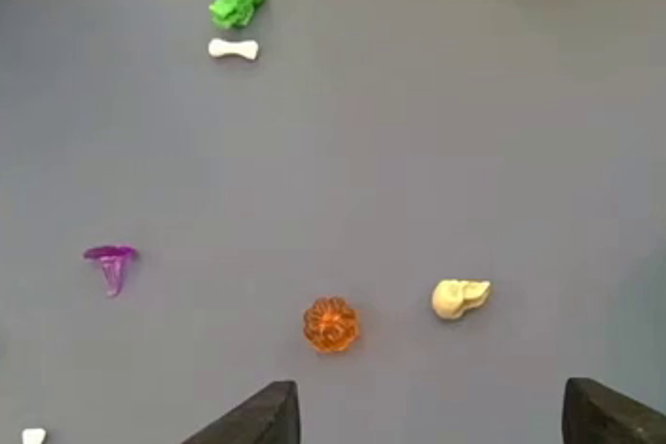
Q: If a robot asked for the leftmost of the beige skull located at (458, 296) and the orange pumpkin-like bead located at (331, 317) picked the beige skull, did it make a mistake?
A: Yes.
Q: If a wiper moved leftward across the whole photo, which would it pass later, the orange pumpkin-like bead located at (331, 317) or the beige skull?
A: The orange pumpkin-like bead.
